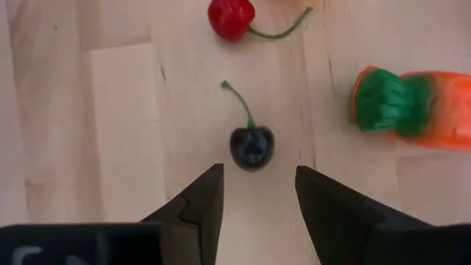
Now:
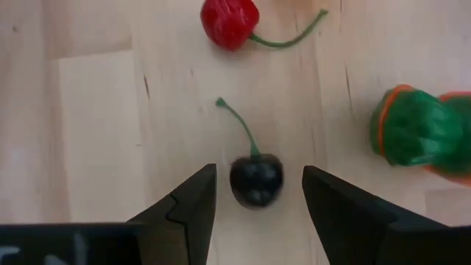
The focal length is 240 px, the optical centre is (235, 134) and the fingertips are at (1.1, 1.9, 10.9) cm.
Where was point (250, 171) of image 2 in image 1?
[247, 139]
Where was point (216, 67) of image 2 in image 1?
[220, 56]
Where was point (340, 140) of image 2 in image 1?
[324, 114]
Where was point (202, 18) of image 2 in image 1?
[208, 15]
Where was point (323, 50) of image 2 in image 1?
[309, 40]
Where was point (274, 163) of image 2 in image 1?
[266, 131]
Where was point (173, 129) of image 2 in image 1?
[185, 108]
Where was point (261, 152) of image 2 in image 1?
[256, 123]
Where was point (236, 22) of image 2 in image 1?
[237, 18]
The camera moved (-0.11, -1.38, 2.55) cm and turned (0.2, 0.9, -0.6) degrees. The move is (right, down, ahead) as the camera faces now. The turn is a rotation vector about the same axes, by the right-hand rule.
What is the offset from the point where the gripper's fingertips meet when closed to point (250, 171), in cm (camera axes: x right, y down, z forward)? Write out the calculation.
In image 1: (247, 139)
Lens distortion: small
With the camera's turn undone = (247, 139) rotated by (-0.2, -0.9, 0.6) degrees = (243, 140)
Shift in y = 140 − 171 = -31 px
Pixels from centre = 140 − 134 = 6 px
Depth = (focal length × move down − pixels from centre × move ahead) ÷ shift = (240 × (-1.38) − 6 × 2.55) ÷ (-31) = (-331.2 − 15.3) ÷ (-31) = -346.5 ÷ (-31) = 11.2 cm
Right of the camera = (x − centre x) × depth ÷ focal length = (250 − 235) × 11.2 ÷ 240 = 0.7 cm
Down from the camera = (y − centre y) × depth ÷ focal length = (171 − 134) × 11.2 ÷ 240 = 1.7 cm
From the fingertips = (right, down, depth) − fingertips = (0.7, 1.7, 11.2) − (1.1, 1.9, 10.9) = (-0.4, -0.2, 0.3) cm
Would the fingertips close on that exact spot? yes
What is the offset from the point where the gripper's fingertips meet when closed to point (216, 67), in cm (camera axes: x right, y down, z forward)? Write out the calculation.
In image 1: (220, 56)
Lens distortion: small, but the shift is too small to rely on once the turn is undone
Depth ≈ 12.2 cm
Right of the camera = (x − centre x) × depth ÷ focal length = (216 − 235) × 12.2 ÷ 240 = -1.0 cm
Down from the camera = (y − centre y) × depth ÷ focal length = (67 − 134) × 12.2 ÷ 240 = -3.4 cm
From the fingertips = (right, down, depth) − fingertips = (-1.0, -3.4, 12.2) − (1.1, 1.9, 10.9) = (-2.1, -5.3, 1.3) cm
Would the fingertips close on that exact spot? no
